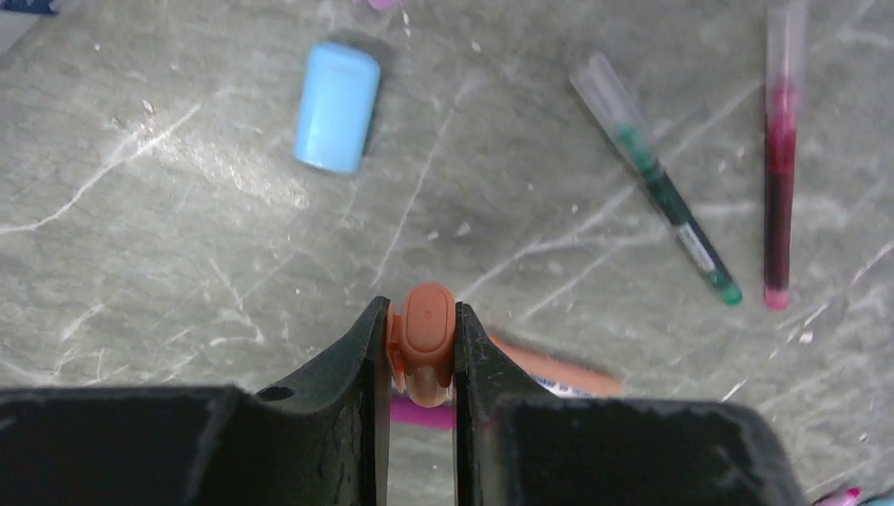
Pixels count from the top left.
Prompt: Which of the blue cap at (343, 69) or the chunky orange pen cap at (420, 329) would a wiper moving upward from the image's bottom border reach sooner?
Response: The chunky orange pen cap

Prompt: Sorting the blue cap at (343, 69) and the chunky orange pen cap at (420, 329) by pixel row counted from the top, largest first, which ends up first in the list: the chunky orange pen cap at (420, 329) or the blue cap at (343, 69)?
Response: The chunky orange pen cap

